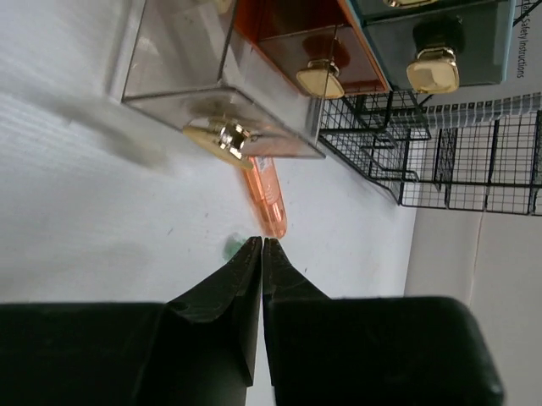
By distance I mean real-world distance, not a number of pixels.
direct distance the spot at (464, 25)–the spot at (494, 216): 719 millimetres
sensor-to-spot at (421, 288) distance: 793 millimetres
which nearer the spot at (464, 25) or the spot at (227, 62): the spot at (227, 62)
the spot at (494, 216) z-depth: 748 millimetres
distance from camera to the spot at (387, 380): 29 millimetres
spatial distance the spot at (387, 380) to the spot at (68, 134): 150 millimetres
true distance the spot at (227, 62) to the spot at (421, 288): 809 millimetres
